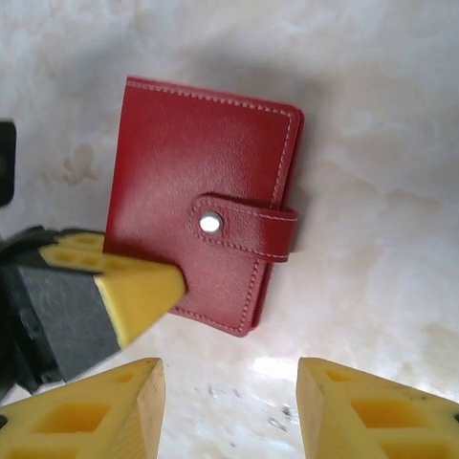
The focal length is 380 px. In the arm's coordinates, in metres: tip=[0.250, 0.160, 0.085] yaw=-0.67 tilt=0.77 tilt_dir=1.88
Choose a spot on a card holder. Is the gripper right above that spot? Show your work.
Card holder: at (201, 183)
Spot straight below the gripper: (348, 312)
Error right in the picture: about -0.049 m
Error up in the picture: about 0.053 m
Picture right, in the arm's axes = (cos(yaw), sin(yaw)) = (cos(-0.67), sin(-0.67)) = (0.784, -0.621)
Picture up, in the arm's axes = (-sin(yaw), cos(yaw)) = (0.621, 0.784)
Move = error right * picture right + error up * picture up = -0.049 * (0.784, -0.621) + 0.053 * (0.621, 0.784) = (-0.006, 0.072) m
Goal = tip + move = (0.250, 0.160) + (-0.006, 0.072) = (0.244, 0.232) m
Length of the move = sqrt((-0.006)^2 + 0.072^2) = 0.072 m
Lined up (within 0.02 m)? 0.072 >= 0.02, so no
